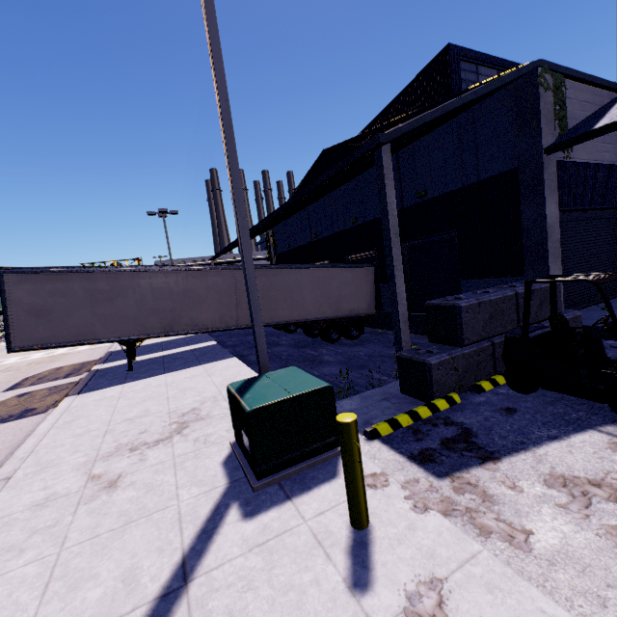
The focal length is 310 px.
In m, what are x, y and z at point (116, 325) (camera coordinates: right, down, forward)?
(-7.24, 0.63, 11.61)

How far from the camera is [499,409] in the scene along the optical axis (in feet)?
18.3

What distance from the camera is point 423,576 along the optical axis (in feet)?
8.73

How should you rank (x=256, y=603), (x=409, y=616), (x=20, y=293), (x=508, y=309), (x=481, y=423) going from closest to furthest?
(x=409, y=616), (x=256, y=603), (x=481, y=423), (x=508, y=309), (x=20, y=293)

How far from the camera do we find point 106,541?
3.54 metres

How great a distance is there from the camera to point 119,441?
19.9ft

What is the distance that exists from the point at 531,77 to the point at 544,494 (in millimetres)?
10957

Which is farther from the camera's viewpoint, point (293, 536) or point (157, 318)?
point (157, 318)

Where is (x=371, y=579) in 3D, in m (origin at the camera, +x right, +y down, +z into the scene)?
(0.55, 2.37, 2.70)

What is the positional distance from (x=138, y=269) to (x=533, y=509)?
12904 millimetres

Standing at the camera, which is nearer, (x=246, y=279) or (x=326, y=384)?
(x=326, y=384)

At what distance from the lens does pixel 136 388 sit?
31.0 ft

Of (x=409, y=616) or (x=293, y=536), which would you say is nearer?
(x=409, y=616)

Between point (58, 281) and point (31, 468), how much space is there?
759 cm

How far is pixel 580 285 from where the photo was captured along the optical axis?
429 inches

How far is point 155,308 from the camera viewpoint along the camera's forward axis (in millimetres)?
12172

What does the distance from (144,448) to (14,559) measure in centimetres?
219

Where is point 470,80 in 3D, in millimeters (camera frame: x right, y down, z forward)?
(6529, -9163, 12398)

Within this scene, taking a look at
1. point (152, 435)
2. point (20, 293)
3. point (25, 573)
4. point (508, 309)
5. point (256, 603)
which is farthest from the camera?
point (20, 293)

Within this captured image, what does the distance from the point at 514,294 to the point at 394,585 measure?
676 cm

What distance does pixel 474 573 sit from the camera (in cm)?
263

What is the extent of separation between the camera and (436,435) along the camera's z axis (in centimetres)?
504

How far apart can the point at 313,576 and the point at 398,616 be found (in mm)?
766
